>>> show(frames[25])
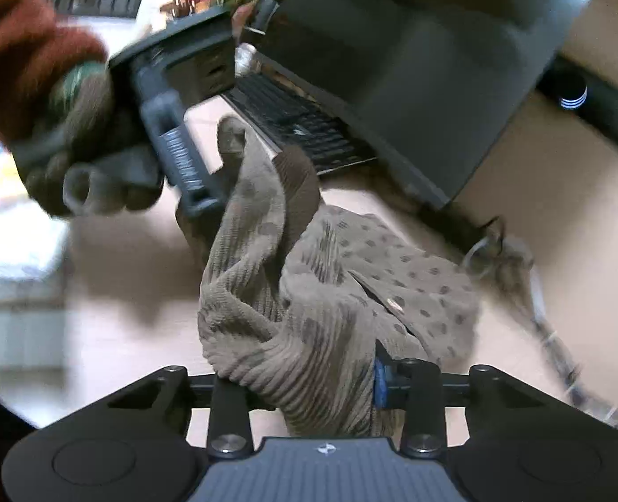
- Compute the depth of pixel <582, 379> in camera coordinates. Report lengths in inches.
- It's about 13.3 inches away.
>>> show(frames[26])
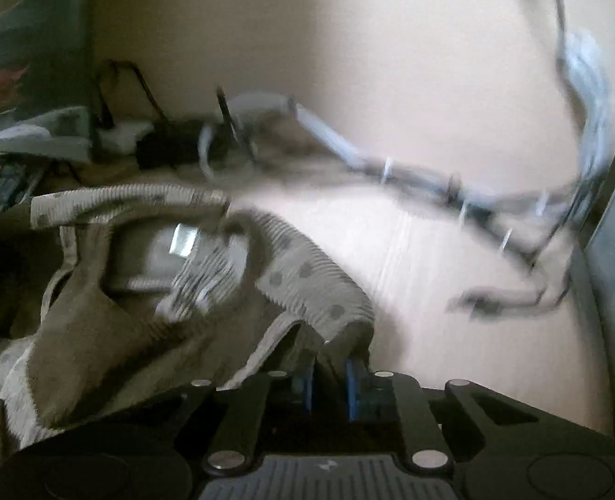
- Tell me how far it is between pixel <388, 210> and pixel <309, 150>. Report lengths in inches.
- roughly 4.2 inches
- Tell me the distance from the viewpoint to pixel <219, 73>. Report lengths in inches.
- Close to 14.1 inches.
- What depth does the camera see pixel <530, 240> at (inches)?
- Roughly 10.1 inches from the viewpoint.
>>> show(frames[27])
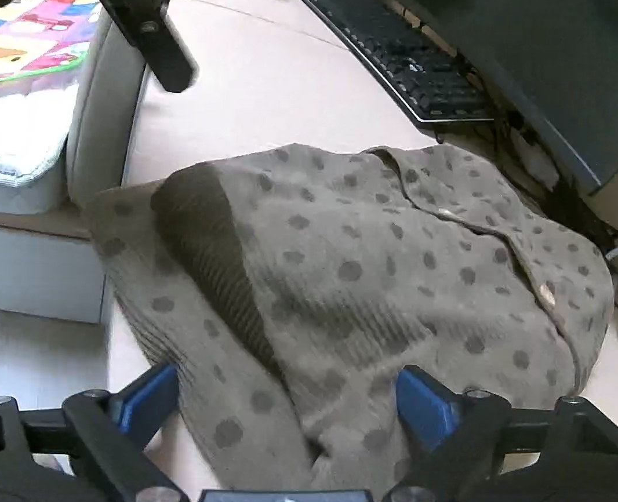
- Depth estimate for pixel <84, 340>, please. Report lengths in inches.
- Around 37.6 inches.
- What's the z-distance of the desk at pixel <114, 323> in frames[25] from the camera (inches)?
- 8.5 inches or so.
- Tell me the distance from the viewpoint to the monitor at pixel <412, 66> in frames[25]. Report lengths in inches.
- About 15.3 inches.
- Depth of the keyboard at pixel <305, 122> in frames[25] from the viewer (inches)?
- The keyboard at pixel <305, 122> in frames[25] sits about 21.9 inches away.
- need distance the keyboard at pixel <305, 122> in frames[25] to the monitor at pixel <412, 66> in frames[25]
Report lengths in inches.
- Straight line: 8.7 inches.
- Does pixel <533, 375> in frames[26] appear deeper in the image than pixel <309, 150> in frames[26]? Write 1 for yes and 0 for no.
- 0
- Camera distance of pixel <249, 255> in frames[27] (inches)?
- Approximately 6.2 inches.
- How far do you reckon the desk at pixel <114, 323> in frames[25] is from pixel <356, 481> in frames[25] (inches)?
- Close to 9.1 inches.
